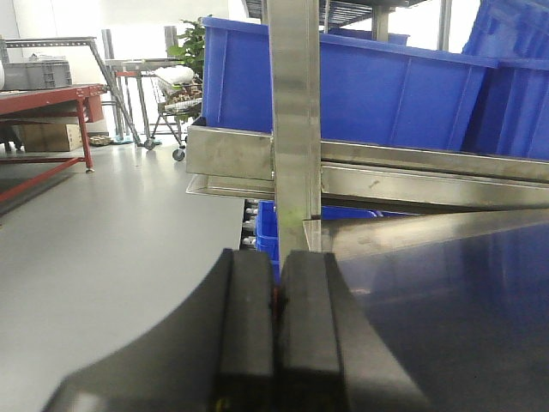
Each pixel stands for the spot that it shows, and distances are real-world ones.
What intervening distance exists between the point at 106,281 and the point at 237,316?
1.751 metres

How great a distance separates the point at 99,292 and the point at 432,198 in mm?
1380

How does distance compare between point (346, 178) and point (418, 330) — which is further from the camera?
point (346, 178)

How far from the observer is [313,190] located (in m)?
0.573

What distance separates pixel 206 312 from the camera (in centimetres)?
8.6

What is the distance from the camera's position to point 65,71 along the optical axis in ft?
10.461

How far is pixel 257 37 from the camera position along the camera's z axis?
2.032 ft

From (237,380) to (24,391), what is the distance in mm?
1336

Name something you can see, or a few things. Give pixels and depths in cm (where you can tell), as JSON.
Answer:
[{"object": "steel post", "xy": [296, 120], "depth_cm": 54.2}, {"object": "red-framed bench", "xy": [52, 107]}]

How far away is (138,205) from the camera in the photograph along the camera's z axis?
2.554m

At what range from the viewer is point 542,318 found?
0.340 metres

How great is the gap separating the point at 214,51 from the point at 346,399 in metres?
0.624

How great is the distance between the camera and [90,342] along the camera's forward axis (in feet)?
4.357

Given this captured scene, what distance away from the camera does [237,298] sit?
93 millimetres

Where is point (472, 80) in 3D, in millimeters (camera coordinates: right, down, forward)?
(323, -166, 666)

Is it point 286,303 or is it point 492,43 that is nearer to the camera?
point 286,303

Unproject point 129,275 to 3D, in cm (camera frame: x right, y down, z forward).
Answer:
(-54.6, 35.7, 173.4)

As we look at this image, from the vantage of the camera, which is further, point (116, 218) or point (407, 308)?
point (116, 218)
